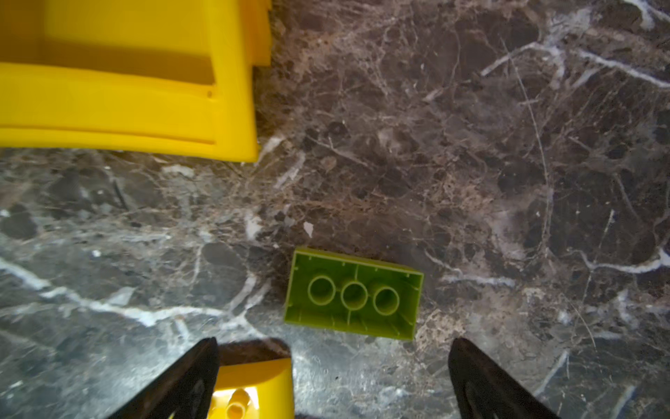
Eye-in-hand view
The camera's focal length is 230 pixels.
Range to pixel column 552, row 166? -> 0.147 m
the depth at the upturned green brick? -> 0.119 m
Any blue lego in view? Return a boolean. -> False
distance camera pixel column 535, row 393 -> 0.147 m
